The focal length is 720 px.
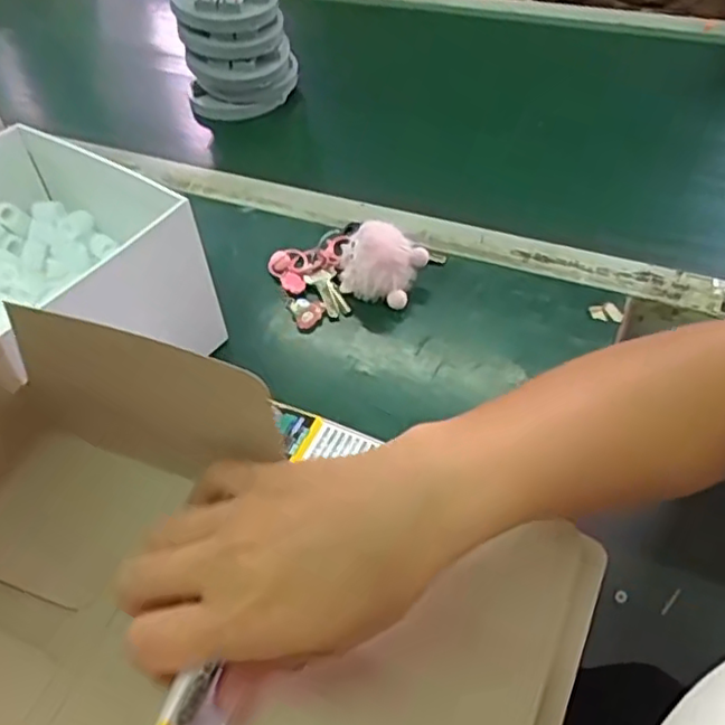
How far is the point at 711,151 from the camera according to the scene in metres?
0.630

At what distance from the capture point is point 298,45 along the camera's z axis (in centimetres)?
108.0

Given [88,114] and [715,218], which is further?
[88,114]

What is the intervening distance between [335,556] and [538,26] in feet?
2.531

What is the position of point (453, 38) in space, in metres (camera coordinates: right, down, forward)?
(0.117, -0.416, 0.914)

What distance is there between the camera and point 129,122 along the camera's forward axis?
1.447 metres

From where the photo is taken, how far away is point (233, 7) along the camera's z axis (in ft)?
2.191

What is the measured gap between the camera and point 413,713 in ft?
1.021

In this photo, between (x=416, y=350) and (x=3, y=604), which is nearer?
(x=3, y=604)

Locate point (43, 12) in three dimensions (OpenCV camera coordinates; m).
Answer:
(-0.569, -0.622, 1.254)

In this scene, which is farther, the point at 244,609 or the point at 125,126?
the point at 125,126

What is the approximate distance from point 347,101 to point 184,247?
777 millimetres

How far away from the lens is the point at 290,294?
1.724 feet

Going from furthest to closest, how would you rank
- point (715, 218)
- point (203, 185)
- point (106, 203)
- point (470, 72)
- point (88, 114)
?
point (88, 114) > point (470, 72) > point (203, 185) > point (715, 218) > point (106, 203)

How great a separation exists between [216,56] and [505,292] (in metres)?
0.391

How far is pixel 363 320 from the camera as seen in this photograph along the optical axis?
0.511 meters

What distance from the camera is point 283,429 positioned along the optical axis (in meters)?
0.405

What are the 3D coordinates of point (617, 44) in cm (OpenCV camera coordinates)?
(29.0, -36.3, 81.3)

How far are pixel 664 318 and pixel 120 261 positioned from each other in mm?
372

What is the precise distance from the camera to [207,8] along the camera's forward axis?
66.6cm

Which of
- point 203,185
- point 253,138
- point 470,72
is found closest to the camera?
point 203,185

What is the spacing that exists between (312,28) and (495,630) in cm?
93.7

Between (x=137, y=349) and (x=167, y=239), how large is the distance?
15.4 centimetres
